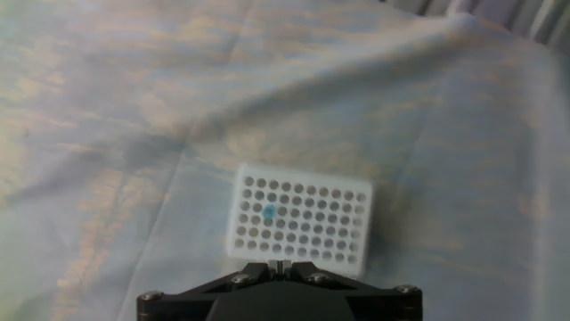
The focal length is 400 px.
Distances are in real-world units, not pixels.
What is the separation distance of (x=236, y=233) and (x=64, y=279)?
0.627ft

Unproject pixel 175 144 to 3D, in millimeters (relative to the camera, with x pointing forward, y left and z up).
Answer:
(388, 108, 12)

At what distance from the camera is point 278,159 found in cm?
38.7

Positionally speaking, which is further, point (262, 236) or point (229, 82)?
point (229, 82)

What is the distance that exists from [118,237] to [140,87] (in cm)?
14.6

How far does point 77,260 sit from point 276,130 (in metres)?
0.229

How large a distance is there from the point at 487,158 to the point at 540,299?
0.144 metres

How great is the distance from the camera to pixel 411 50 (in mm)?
385

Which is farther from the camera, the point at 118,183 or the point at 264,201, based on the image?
the point at 118,183

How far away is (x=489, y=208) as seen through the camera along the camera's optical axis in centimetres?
38.8

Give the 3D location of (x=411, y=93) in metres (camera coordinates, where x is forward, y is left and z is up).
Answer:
(0.386, -0.118, 0.061)

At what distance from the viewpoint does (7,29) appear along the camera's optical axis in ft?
1.280

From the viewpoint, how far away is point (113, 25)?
38.8 centimetres

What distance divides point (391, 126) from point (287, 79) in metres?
0.110

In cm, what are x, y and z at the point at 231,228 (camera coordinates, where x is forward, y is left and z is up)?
(33.3, 4.7, -5.9)

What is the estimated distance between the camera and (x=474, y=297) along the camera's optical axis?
0.389 meters

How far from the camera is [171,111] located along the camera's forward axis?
1.271ft

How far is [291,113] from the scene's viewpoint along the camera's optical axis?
15.21 inches

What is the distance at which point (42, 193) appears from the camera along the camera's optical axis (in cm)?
39.0

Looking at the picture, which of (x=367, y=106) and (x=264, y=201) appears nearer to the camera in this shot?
(x=264, y=201)

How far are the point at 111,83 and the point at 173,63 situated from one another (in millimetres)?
62
